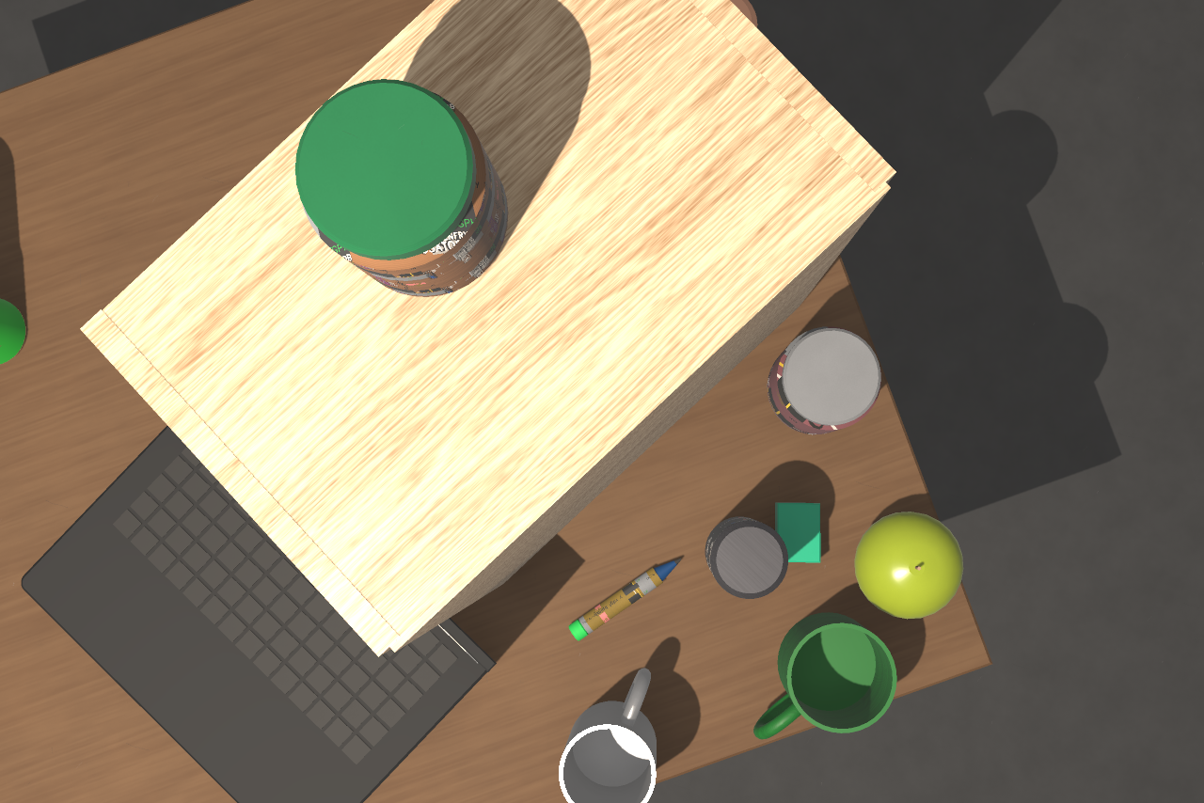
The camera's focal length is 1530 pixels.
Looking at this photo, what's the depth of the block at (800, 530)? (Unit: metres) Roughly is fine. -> The distance from the camera to the block at (800, 530) is 1.14 m.
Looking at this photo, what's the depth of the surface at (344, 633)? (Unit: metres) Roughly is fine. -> The distance from the camera to the surface at (344, 633) is 1.16 m.
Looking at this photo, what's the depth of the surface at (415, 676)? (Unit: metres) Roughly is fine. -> The distance from the camera to the surface at (415, 676) is 1.16 m.
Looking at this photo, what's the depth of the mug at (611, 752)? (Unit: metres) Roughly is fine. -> The distance from the camera to the mug at (611, 752) is 1.16 m.
